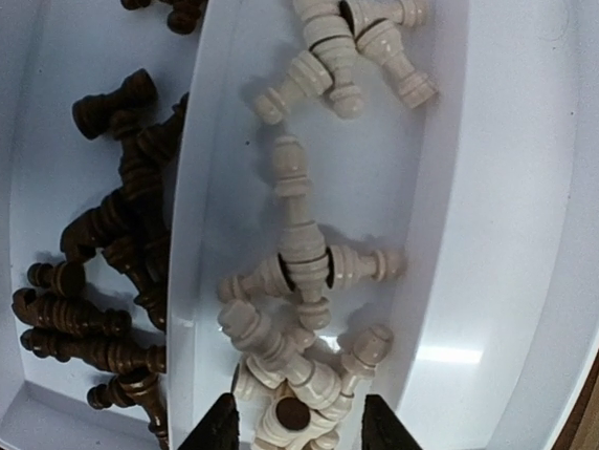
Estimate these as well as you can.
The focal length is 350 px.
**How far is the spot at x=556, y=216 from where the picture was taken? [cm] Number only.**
13.1

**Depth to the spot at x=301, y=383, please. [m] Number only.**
0.123

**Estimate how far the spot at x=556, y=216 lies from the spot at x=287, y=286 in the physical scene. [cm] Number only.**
12.4

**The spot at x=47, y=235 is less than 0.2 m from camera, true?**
yes

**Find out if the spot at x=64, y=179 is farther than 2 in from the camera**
yes

